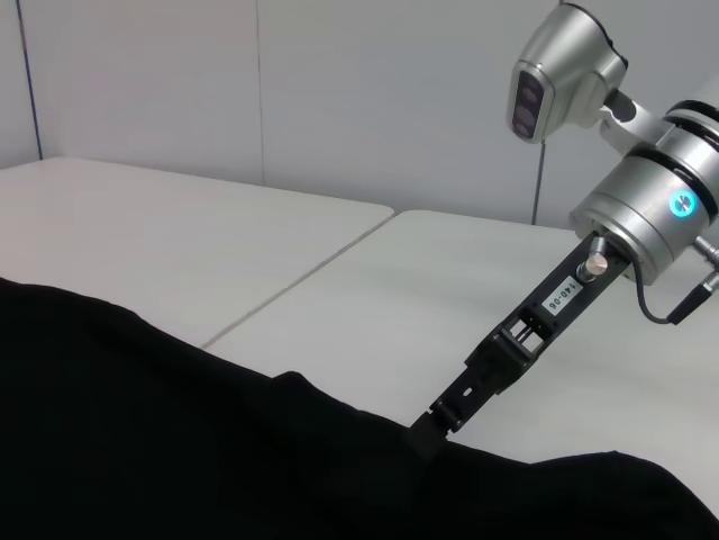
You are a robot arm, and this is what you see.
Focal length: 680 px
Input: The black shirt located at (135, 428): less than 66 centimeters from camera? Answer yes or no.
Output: yes
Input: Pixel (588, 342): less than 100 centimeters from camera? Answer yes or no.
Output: yes
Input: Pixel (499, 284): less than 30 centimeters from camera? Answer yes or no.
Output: no
